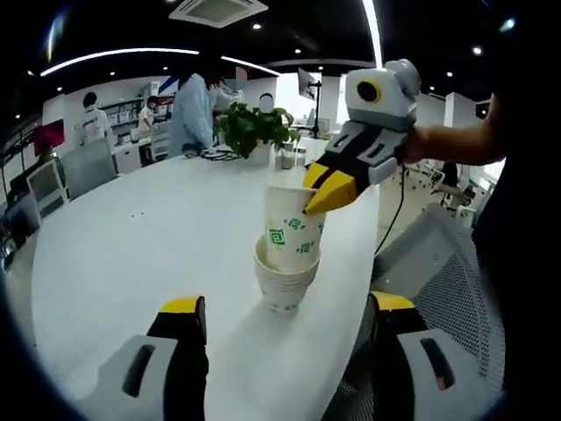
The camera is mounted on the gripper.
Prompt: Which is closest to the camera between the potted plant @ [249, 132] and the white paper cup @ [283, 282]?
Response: It's the white paper cup.

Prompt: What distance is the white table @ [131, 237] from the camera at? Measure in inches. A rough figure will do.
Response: Roughly 13 in.

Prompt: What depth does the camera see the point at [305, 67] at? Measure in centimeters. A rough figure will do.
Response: I'd say 461 cm.

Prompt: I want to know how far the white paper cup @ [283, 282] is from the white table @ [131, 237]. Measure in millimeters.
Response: approx 409 mm

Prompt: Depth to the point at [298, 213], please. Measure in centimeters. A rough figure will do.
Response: It's 17 cm away.

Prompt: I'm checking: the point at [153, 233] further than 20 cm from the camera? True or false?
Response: true

